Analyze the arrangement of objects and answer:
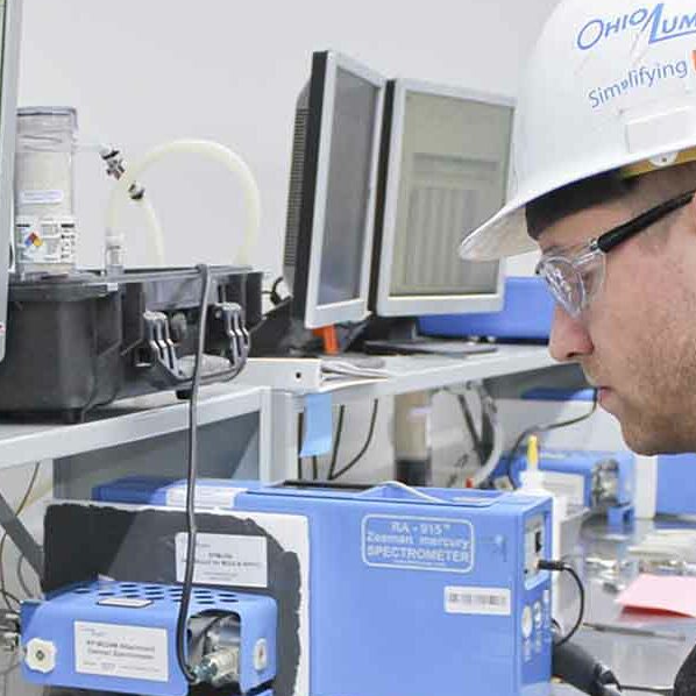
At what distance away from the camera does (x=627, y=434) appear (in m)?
1.22

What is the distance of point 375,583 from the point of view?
5.84 feet

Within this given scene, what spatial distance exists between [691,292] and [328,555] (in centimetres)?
77

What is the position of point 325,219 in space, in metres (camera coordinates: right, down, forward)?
(-0.03, -0.19, 2.48)

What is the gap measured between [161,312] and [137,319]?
48 mm

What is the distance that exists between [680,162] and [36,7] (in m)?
1.48

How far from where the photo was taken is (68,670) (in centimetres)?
176

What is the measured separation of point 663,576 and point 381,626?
107 cm

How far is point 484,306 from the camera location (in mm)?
3250

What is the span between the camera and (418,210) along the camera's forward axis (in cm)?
298

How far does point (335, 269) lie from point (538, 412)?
1240mm

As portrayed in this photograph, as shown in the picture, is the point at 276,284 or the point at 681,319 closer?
the point at 681,319

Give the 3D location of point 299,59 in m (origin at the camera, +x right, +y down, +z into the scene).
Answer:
(-0.09, -0.55, 3.14)

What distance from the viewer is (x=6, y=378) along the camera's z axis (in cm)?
174

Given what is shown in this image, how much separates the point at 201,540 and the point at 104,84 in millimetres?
982

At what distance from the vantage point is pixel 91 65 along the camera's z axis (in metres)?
2.53

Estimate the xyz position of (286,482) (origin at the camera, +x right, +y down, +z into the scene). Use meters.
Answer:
(-0.08, 0.17, 2.04)

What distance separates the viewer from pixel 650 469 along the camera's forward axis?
11.2ft

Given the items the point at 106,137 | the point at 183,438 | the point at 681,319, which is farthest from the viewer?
the point at 106,137

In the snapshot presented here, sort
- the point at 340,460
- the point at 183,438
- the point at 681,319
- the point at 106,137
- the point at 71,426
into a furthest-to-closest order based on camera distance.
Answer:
1. the point at 340,460
2. the point at 106,137
3. the point at 183,438
4. the point at 71,426
5. the point at 681,319

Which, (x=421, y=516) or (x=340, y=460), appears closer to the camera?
(x=421, y=516)

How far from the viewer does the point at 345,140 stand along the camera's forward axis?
8.47ft

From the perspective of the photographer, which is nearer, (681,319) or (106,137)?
(681,319)
